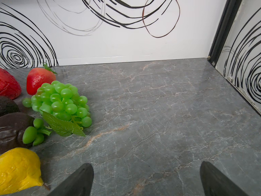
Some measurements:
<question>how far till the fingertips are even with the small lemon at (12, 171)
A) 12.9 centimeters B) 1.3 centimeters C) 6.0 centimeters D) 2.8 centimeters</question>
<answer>D</answer>
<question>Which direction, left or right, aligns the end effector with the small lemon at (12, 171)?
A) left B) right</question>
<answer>A</answer>
